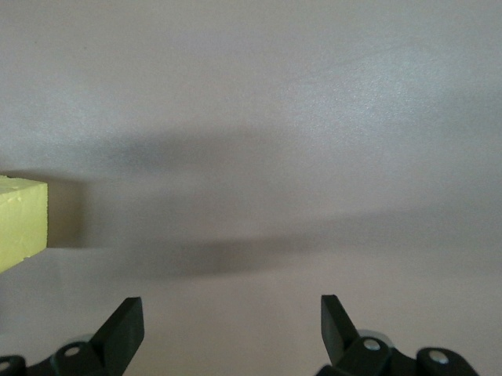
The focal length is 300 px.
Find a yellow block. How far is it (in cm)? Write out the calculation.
Pixel: (23, 197)
Opposite edges: (23, 179), (23, 258)
Span in pixels = 258 - 179 = 79 px
Actual span ~ 6.3 cm
Distance from the camera = focal length * actual span / span in pixels = 300 * 6.3 / 79 = 23.9 cm
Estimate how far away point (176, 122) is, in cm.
23.5
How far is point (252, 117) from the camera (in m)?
0.232
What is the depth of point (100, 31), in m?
0.224
